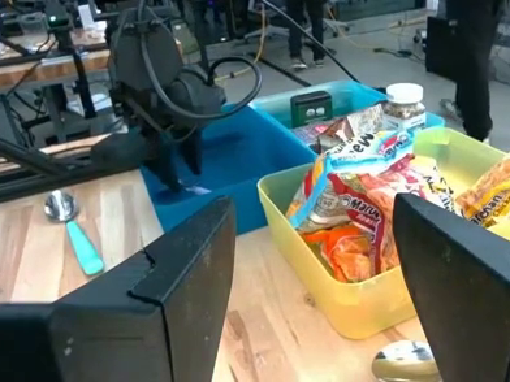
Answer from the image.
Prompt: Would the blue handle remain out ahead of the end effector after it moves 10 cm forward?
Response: yep

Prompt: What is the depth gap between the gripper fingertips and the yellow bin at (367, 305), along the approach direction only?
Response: 15.6 cm along the approach axis.

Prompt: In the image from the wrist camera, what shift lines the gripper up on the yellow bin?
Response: Approximately 5.3 cm to the right and 16.7 cm down.

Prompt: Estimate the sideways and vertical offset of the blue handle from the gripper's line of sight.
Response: Slide 22.0 cm to the left and 21.2 cm down.

